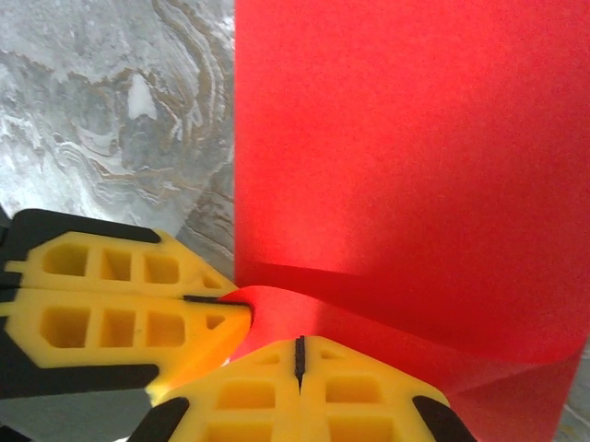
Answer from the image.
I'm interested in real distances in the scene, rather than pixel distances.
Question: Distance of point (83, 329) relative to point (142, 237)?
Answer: 0.032 m

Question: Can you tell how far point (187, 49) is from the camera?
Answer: 0.120 m

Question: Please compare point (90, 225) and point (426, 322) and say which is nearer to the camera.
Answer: point (426, 322)

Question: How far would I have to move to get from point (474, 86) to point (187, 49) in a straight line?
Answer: 0.093 m

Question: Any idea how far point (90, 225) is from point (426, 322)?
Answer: 0.098 m

